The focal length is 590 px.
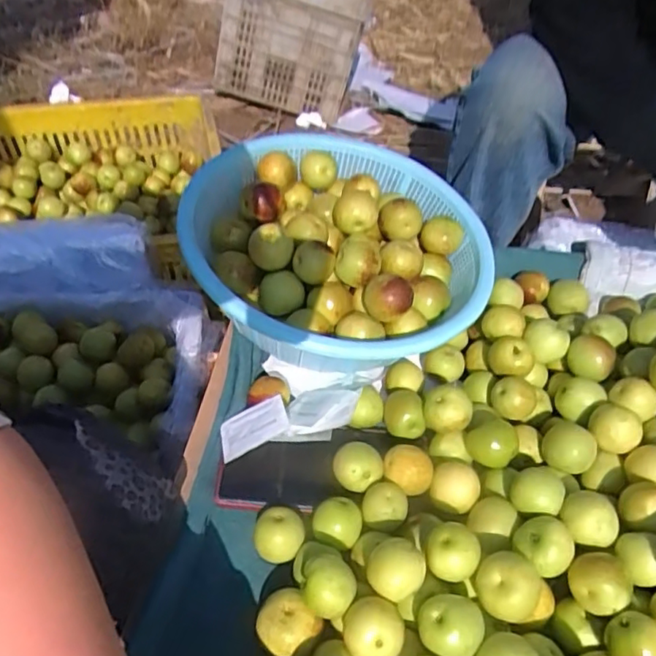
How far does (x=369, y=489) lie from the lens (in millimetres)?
427

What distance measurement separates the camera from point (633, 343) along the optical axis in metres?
0.510

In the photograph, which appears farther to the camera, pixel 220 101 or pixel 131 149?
pixel 220 101

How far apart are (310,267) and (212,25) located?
2019mm

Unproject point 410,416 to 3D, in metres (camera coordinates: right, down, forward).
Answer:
(0.066, 0.071, 0.467)

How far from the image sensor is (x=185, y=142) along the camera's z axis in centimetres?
101.4

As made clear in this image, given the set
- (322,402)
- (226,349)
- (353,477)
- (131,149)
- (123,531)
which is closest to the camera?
(123,531)

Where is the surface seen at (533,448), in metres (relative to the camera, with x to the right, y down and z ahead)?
(0.160, 0.093, 0.454)

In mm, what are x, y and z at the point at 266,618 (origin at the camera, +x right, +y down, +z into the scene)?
(-38, 181, 365)

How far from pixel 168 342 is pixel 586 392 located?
52.0 centimetres

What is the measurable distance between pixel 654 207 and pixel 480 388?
972 millimetres

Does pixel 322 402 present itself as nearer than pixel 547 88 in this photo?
Yes

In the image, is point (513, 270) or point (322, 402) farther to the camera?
point (513, 270)

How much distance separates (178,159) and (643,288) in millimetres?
781

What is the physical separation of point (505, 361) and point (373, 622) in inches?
9.38

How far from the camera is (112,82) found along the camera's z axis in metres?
1.582

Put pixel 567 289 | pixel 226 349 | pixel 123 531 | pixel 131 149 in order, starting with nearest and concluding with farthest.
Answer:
1. pixel 123 531
2. pixel 226 349
3. pixel 567 289
4. pixel 131 149

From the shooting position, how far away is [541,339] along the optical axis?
1.625 feet

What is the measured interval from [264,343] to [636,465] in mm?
302

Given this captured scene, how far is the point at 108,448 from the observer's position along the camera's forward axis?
0.361 meters

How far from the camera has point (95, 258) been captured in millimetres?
735

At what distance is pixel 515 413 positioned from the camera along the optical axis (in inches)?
18.60

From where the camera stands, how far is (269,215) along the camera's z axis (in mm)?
514
